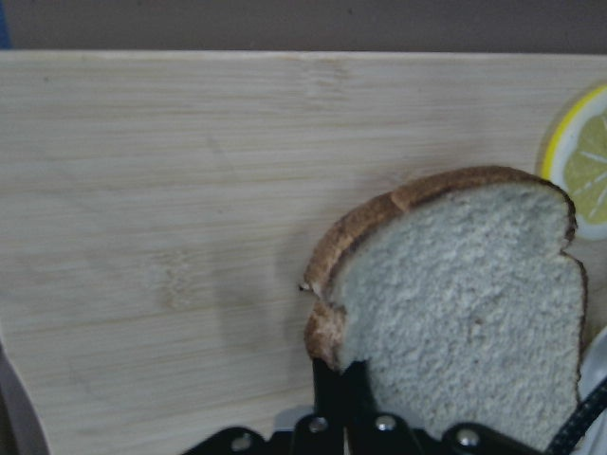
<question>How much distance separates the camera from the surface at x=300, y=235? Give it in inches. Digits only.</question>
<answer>5.5</answer>
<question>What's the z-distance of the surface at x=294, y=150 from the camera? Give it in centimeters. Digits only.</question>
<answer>13.2</answer>
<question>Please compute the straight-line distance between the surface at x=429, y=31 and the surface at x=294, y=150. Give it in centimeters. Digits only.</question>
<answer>6.2</answer>
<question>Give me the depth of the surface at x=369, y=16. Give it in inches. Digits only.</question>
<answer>5.4</answer>
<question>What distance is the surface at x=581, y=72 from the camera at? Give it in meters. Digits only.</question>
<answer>0.154</answer>
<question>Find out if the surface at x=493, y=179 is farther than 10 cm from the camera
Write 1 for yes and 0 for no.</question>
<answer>1</answer>
